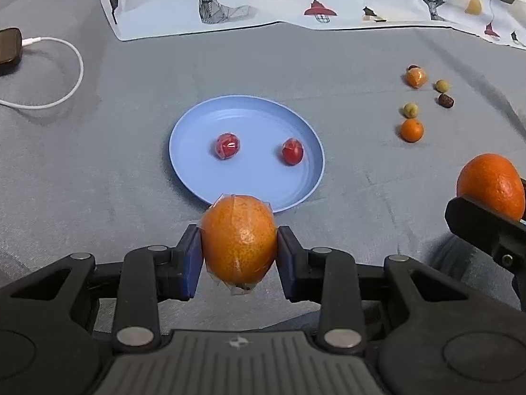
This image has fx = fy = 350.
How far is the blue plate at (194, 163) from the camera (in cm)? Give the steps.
True size ≈ 20.0 cm
Opposite edges: (168, 142), (324, 162)
Size in pixels = √((324 - 168)² + (162 - 142)²) = 157 px
Distance from the camera = focal length · true size / size in pixels = 350 · 20.0 / 157 = 44.6 cm
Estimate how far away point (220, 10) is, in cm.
69.6
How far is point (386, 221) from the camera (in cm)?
41.3
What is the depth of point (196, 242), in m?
0.126
